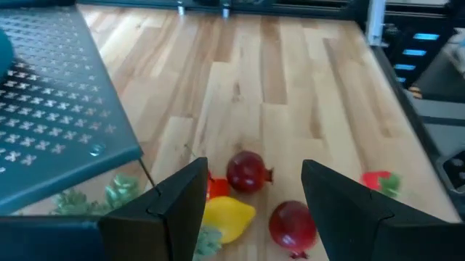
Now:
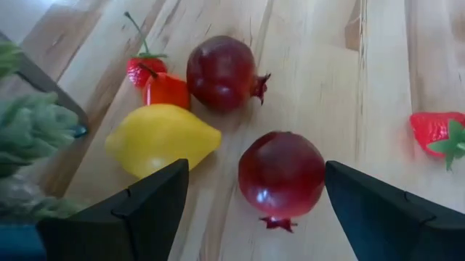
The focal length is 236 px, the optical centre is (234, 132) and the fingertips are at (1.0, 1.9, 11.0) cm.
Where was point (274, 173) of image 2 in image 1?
[290, 225]
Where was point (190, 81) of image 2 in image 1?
[229, 179]
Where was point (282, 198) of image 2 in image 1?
[297, 238]
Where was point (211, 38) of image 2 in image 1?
[237, 152]
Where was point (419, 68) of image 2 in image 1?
[361, 143]
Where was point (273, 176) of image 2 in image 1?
[289, 227]
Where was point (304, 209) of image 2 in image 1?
[310, 243]
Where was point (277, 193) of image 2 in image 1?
[294, 236]
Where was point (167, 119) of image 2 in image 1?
[225, 205]
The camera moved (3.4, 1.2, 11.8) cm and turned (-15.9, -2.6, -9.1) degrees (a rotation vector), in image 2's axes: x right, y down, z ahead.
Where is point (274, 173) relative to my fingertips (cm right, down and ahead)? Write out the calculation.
In image 1: (290, 225)
Lens distortion: small
With the camera's turn undone = (290, 225) rotated by (15.9, 2.6, 9.1) degrees = (288, 164)
Shift in x = 288 - 274 = 14 px
Pixels from centre = 288 - 234 = 54 px
Depth = (focal length * move right - pixels from centre * move ahead) / shift = (236 * 3.4 - 54 * 11.8) / 14 = (802.4 - 637.2) / 14 = 165.2 / 14 = 11.8 cm
Right of the camera = (x - centre x) * depth / focal length = (274 - 234) * 11.8 / 236 = 2.0 cm
Down from the camera = (y - centre y) * depth / focal length = (173 - 132) * 11.8 / 236 = 2.1 cm
Offset = (right, down, depth) - fingertips = (2.0, 2.1, 11.8) - (1.0, 1.9, 11.0) = (1.0, 0.2, 0.8) cm
Between the fingers? maybe
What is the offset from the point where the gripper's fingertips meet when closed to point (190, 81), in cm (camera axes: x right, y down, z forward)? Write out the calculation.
In image 1: (229, 179)
Lens distortion: small
With the camera's turn undone = (229, 179) rotated by (15.9, 2.6, 9.1) degrees = (238, 113)
Shift in x = 238 - 190 = 48 px
Pixels from centre = 238 - 234 = 4 px
Depth = (focal length * move right - pixels from centre * move ahead) / shift = (236 * 3.4 - 4 * 11.8) / 48 = (802.4 - 47.2) / 48 = 755.2 / 48 = 15.7 cm
Right of the camera = (x - centre x) * depth / focal length = (190 - 234) * 15.7 / 236 = -2.9 cm
Down from the camera = (y - centre y) * depth / focal length = (81 - 132) * 15.7 / 236 = -3.4 cm
Offset = (right, down, depth) - fingertips = (-2.9, -3.4, 15.7) - (1.0, 1.9, 11.0) = (-3.9, -5.3, 4.7) cm
Between the fingers? no
